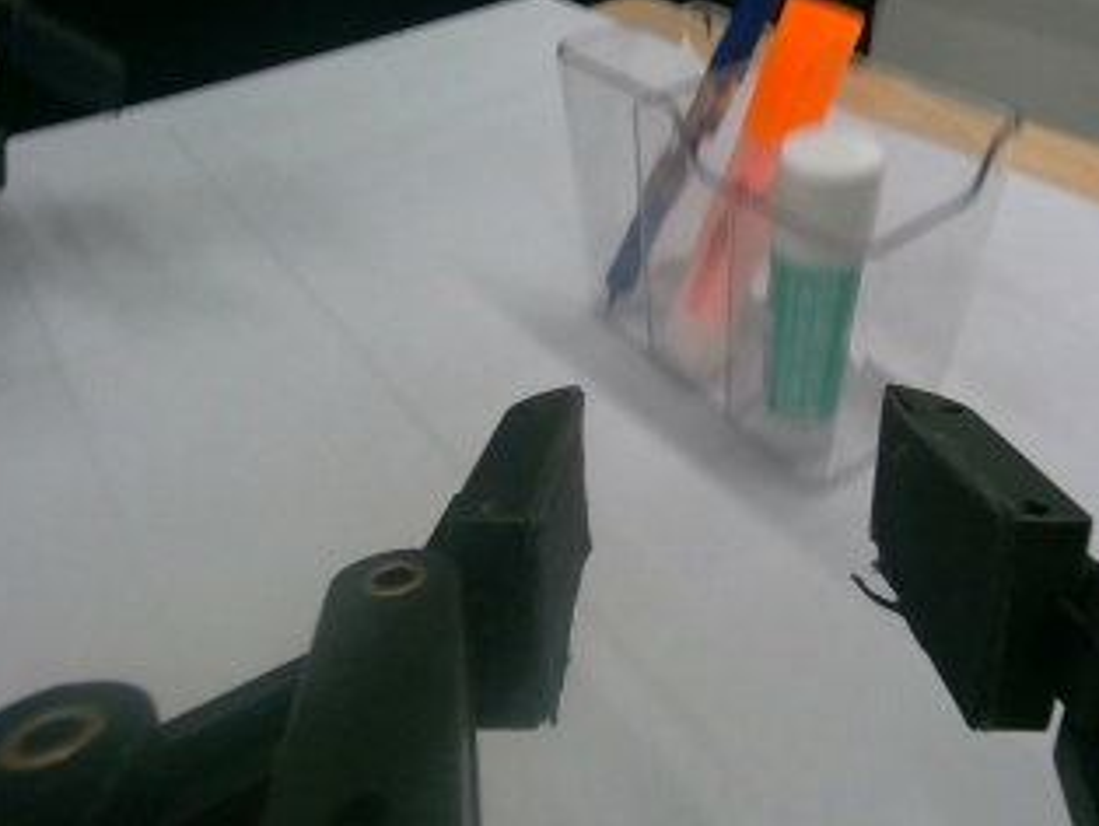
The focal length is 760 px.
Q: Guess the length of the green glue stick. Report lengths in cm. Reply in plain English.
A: The physical length of the green glue stick comes to roughly 8.3 cm.
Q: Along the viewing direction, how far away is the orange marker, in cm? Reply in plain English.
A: Seen from the camera, the orange marker lies at a depth of 22.4 cm.
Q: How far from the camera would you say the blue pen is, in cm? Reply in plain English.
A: The blue pen appears at a camera distance of 22.9 cm.
